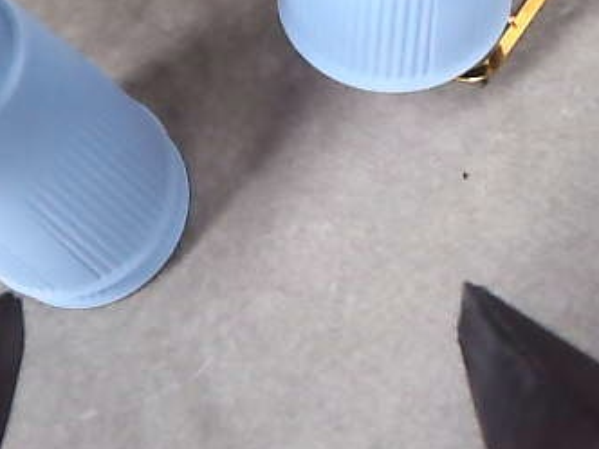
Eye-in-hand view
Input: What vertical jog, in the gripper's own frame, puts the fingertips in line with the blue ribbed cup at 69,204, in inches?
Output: The gripper should go 1.6 in down.
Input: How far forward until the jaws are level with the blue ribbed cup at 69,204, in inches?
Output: I'd say 4.6 in.
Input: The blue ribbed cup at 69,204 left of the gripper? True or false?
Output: true
